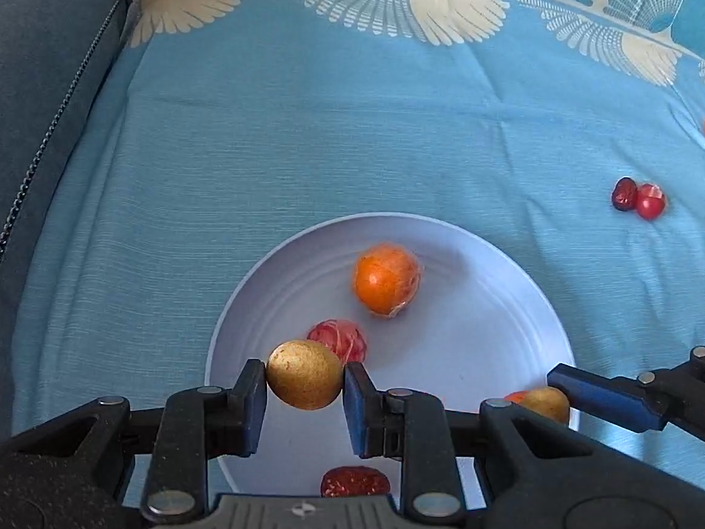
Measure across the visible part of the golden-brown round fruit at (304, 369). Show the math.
Real size: about 2.3 cm
Edge pixels: (304, 339), (304, 409)
Size in the image = 409 - 339 = 70 px
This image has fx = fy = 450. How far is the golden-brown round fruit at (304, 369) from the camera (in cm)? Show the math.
Distance = focal length * real size / size in the image = 450 * 2.3 / 70 = 14.8 cm
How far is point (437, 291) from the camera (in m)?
0.260
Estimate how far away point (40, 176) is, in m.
0.267
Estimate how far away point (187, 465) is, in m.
0.071
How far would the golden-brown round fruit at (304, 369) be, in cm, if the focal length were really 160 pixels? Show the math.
Distance = focal length * real size / size in the image = 160 * 2.3 / 70 = 5.3 cm
